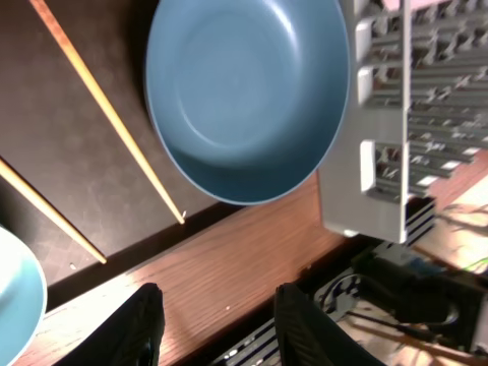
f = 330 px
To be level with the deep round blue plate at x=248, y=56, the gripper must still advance 0.248 meters.
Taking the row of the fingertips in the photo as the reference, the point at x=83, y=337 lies below it.
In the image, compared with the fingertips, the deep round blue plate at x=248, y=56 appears higher.
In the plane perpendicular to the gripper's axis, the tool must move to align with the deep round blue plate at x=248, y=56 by 0.029 meters to the right and 0.044 meters up.
